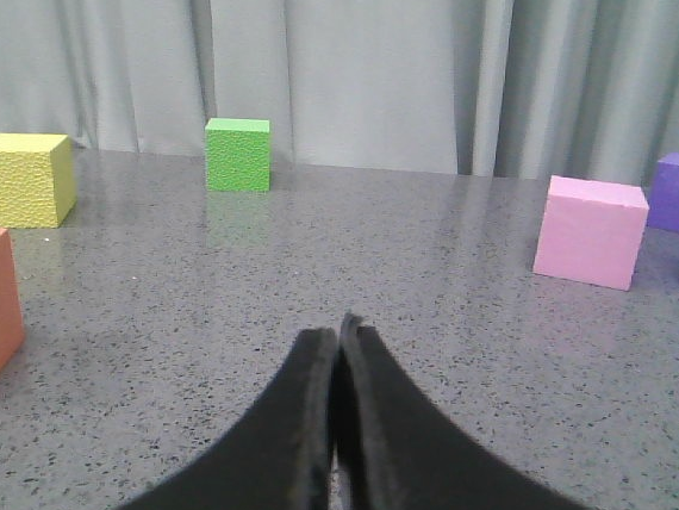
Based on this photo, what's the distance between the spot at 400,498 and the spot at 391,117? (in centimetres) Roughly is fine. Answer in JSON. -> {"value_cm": 64}
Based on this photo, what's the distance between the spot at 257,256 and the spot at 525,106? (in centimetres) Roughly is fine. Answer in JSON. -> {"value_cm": 43}
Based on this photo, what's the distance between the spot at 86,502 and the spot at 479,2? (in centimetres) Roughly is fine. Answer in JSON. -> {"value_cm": 62}
